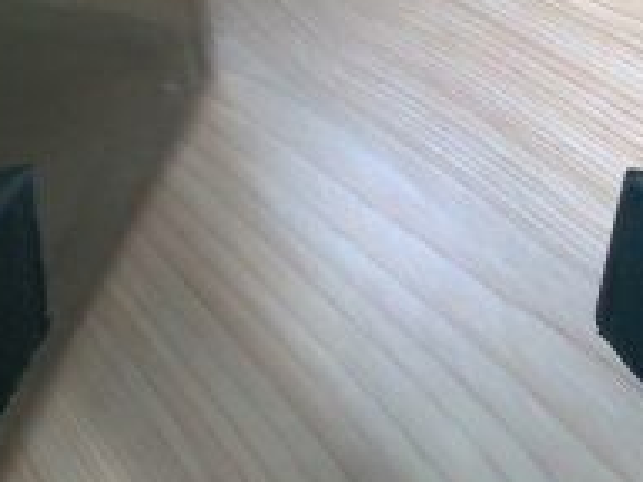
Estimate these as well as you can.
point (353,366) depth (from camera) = 6.1 inches
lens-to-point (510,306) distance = 6.2 inches
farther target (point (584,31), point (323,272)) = point (584,31)
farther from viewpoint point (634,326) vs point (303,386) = point (303,386)
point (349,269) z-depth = 6.5 inches
